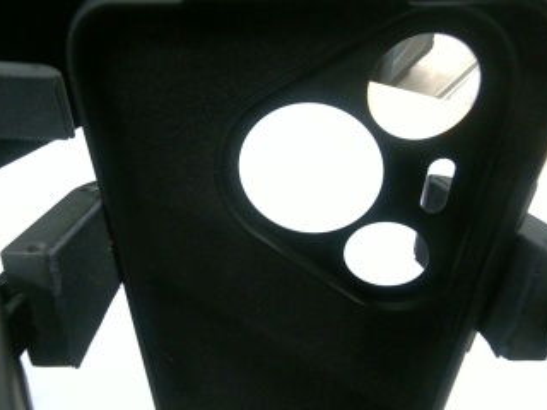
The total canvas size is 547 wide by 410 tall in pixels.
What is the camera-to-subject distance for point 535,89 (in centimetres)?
5.6

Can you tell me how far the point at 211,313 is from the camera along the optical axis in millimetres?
79

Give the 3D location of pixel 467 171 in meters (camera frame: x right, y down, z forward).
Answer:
(0.032, -0.006, 0.064)

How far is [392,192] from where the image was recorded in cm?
6.7

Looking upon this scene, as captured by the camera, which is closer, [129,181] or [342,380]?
[129,181]

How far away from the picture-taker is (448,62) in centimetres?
190.4

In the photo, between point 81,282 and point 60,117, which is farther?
point 60,117

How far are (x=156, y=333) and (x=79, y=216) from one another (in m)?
0.033

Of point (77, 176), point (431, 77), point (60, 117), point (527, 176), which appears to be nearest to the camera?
point (527, 176)

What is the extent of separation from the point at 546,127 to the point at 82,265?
8.2 cm

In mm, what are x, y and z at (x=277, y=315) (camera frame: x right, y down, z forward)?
(1, 23, 79)

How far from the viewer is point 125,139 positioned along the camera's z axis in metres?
0.061

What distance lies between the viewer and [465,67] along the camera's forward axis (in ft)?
6.077

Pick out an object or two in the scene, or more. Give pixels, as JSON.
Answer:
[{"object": "case", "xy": [313, 224]}]

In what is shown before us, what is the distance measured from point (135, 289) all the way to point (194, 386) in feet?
0.105

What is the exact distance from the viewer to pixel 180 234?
0.070 m

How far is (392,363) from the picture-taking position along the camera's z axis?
0.082 m

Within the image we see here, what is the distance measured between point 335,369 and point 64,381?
0.210 meters
